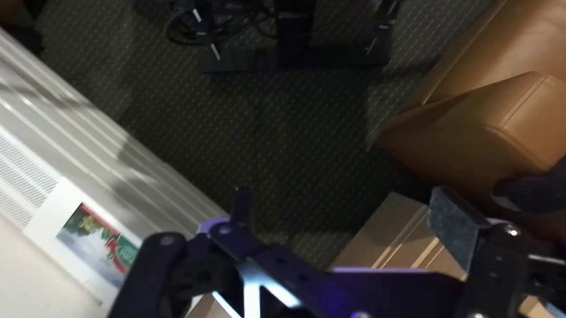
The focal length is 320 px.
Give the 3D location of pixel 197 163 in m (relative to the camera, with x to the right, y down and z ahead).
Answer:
(-0.306, 0.010, 1.141)

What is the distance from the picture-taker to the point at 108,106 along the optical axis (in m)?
1.152

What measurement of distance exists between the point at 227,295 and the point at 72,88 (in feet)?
4.157

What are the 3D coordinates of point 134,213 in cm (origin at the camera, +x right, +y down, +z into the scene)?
(-29.7, 10.4, 64.1)

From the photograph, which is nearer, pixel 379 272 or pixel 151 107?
pixel 379 272

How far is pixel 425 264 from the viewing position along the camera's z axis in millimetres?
596

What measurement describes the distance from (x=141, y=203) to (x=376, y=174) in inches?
29.51

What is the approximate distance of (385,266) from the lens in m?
0.722

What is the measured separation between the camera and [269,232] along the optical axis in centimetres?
113.3

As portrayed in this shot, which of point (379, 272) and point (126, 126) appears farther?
point (126, 126)

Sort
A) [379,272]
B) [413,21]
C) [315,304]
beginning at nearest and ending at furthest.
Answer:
1. [315,304]
2. [379,272]
3. [413,21]

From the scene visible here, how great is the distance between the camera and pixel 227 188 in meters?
1.137

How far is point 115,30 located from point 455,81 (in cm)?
110.2

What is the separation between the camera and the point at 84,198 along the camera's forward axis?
0.588 metres

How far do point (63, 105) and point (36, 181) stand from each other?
1.278 ft

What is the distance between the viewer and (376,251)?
0.815 meters

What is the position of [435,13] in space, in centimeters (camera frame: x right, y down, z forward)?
(50.1, -48.9, 108.2)

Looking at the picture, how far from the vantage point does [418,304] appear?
84 mm

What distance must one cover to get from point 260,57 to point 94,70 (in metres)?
0.599

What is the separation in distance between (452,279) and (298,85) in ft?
3.495

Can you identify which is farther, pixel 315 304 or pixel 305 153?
pixel 305 153

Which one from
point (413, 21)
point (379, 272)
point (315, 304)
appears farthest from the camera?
point (413, 21)

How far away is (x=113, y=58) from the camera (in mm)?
1149
